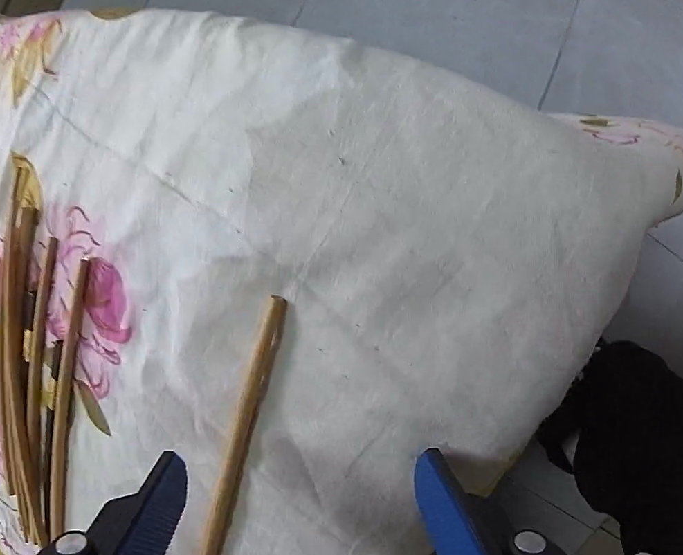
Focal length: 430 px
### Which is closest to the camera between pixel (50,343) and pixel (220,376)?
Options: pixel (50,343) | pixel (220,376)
pixel (220,376)

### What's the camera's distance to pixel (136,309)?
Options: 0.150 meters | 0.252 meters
0.150 meters

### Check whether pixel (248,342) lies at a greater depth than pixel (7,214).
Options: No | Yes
No

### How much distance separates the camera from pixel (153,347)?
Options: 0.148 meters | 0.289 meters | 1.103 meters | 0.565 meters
0.148 meters

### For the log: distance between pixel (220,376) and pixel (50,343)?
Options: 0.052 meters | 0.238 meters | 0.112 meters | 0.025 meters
0.112 meters

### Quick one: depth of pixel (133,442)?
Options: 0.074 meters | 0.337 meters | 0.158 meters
0.158 meters

